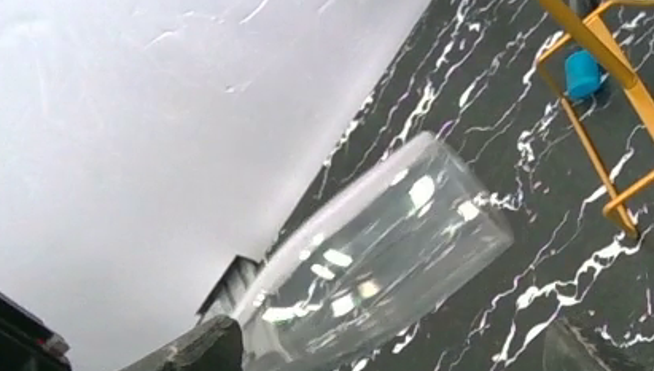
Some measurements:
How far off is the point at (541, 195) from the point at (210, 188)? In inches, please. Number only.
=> 16.0
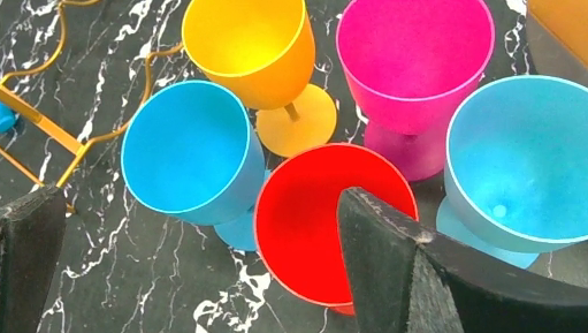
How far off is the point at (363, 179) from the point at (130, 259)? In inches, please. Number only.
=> 10.4
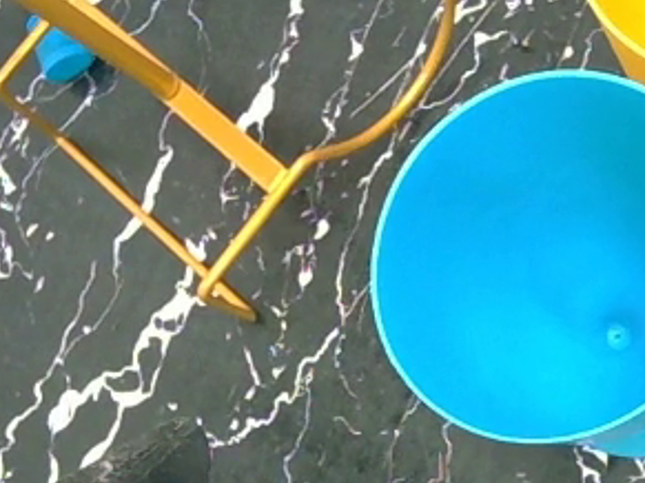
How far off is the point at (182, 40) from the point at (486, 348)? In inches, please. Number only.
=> 11.0
